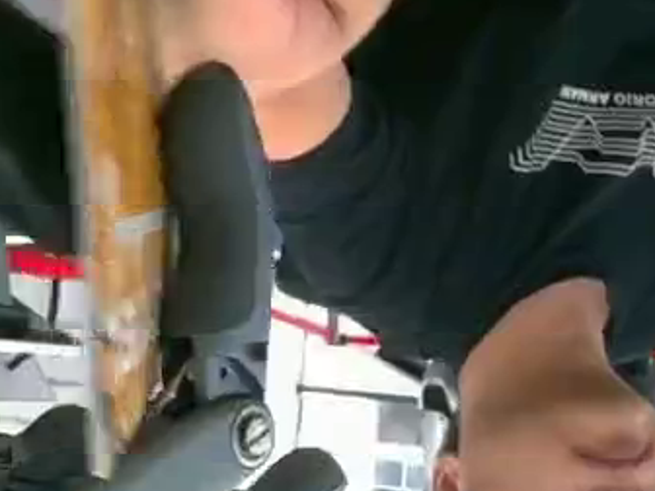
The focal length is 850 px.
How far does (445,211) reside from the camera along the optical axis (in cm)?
75.1

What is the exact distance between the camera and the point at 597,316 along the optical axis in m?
0.78

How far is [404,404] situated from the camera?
610.0 cm

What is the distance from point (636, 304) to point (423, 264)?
218 mm

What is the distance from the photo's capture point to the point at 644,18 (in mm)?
785

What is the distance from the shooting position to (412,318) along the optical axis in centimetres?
78.4

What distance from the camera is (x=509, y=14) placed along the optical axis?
0.76 meters

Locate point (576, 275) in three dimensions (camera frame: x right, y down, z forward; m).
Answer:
(0.211, 0.027, 0.792)

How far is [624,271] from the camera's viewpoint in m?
0.81

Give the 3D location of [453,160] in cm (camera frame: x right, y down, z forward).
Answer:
(10.1, -7.1, 75.0)

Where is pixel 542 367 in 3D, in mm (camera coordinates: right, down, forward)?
(167, 99, 719)

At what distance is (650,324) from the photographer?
0.86 metres

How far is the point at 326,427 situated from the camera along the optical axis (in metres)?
6.20
